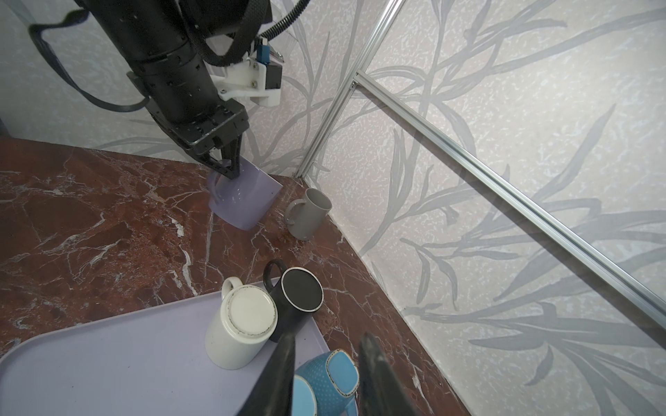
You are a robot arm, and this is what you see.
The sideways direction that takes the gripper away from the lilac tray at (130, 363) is right.
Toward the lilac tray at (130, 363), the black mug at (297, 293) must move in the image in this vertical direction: down.
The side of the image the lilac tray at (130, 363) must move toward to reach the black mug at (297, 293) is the right.
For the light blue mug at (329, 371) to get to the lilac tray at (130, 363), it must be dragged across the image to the left.
